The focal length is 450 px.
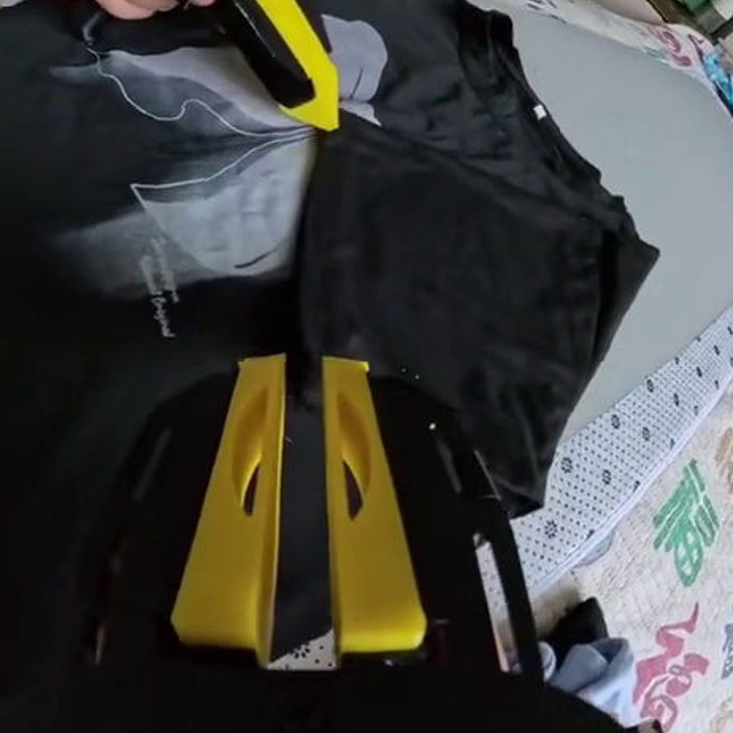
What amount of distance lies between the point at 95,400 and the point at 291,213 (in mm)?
156

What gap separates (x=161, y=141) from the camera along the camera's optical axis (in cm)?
23.8

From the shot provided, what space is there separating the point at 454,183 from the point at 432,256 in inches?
2.79

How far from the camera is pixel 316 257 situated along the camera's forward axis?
0.254 meters

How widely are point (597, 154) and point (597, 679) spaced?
0.486 meters

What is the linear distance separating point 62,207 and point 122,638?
243 mm

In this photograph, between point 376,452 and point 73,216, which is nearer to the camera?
point 376,452

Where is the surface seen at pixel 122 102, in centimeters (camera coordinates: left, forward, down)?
(15.4, 23.3, -17.4)

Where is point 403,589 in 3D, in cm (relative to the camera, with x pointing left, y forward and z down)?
(-0.6, 6.5, 3.4)

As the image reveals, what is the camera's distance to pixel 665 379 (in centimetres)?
37.7

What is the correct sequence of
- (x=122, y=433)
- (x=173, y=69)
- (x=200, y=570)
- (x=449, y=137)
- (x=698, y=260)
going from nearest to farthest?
1. (x=200, y=570)
2. (x=122, y=433)
3. (x=173, y=69)
4. (x=449, y=137)
5. (x=698, y=260)

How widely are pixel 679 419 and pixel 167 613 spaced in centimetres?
45.6

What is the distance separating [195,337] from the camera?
0.219 m

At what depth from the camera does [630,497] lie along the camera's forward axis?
0.321 metres

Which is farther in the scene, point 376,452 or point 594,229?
point 594,229

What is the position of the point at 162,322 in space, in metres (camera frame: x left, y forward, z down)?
(0.105, 0.214, -0.023)

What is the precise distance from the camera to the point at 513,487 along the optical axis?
0.260 metres

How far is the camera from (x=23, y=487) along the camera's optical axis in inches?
6.62

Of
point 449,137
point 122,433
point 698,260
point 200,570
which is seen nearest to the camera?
point 200,570

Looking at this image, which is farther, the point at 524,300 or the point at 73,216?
the point at 524,300

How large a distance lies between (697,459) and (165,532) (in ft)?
1.618

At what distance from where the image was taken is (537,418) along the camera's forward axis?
281mm

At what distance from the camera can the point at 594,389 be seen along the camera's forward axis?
12.89 inches
